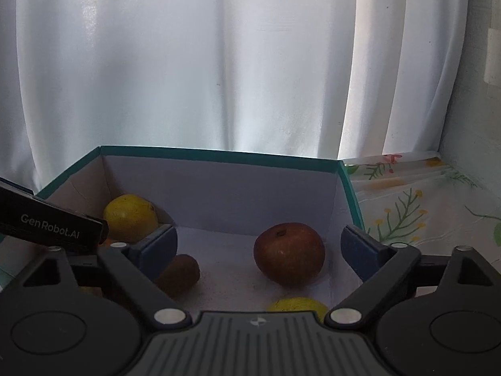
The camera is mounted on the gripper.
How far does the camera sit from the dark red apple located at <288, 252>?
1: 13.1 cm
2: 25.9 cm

2

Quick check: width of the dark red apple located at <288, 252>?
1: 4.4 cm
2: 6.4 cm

2

